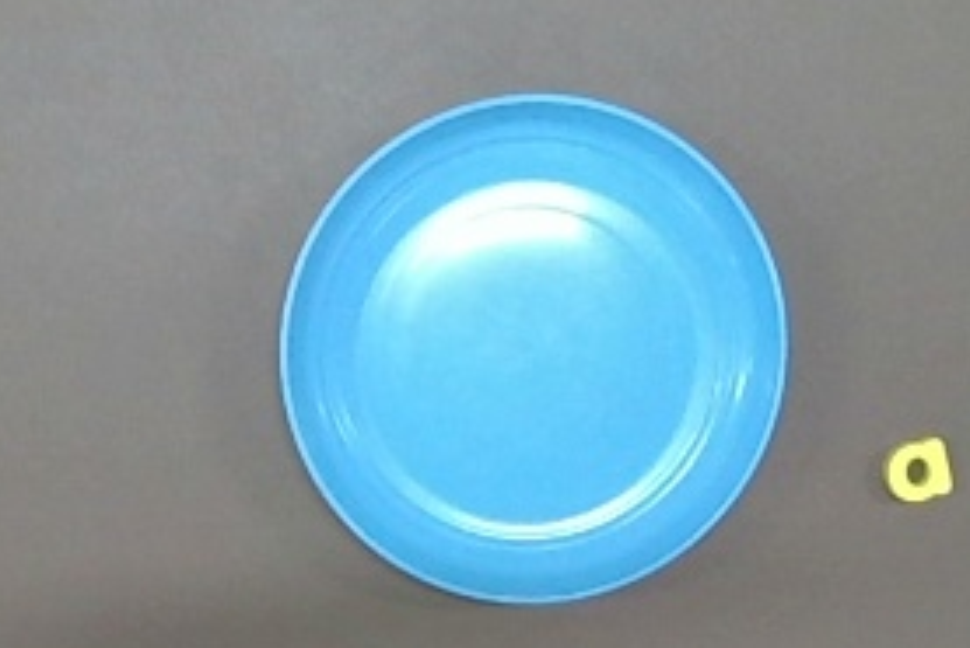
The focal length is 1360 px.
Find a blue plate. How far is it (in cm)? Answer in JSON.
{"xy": [530, 341], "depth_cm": 54.4}
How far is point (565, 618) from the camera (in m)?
0.570
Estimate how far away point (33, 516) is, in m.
0.561
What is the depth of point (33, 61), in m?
0.532
